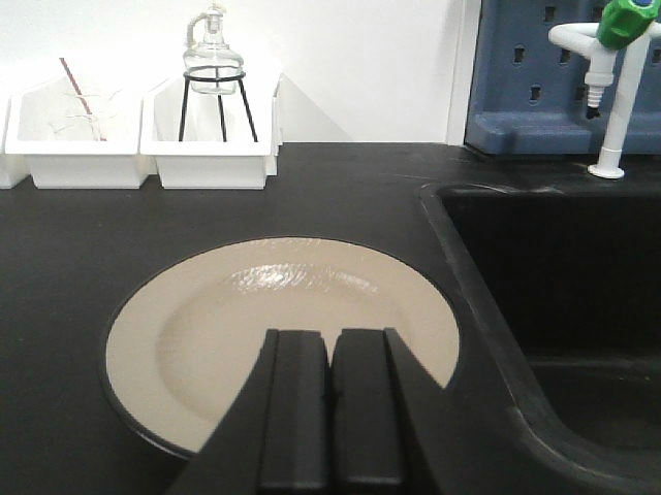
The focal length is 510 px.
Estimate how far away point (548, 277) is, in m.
0.695
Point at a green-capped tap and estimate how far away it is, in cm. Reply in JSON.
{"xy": [627, 20], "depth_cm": 43.8}
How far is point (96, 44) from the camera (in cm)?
77.4
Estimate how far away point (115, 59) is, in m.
0.784
